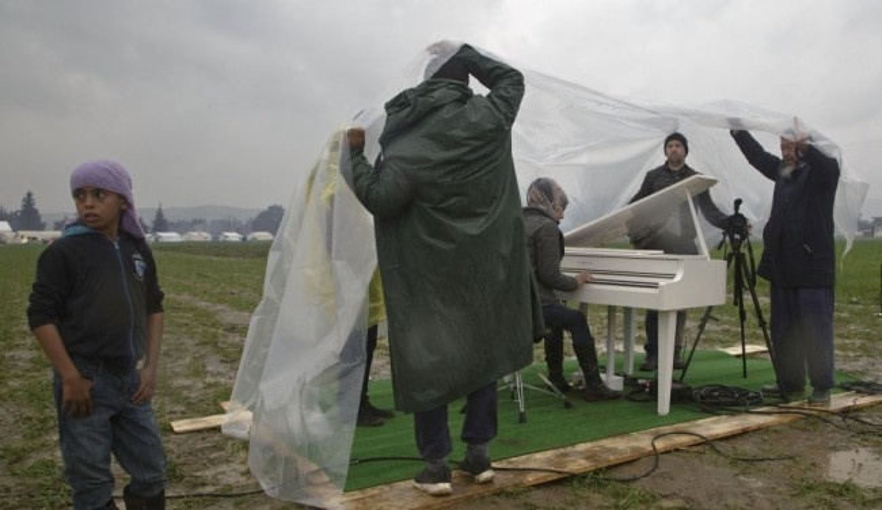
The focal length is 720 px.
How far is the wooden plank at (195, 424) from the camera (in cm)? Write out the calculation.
Edge pixels: (171, 428), (226, 420)
Actual span ≈ 34.1 cm
Apparent span = √((226 − 171)² + (428 − 420)²) = 56 px
Distance = focal length × actual span / apparent span = 720 × 34.1 / 56 = 438.4 cm
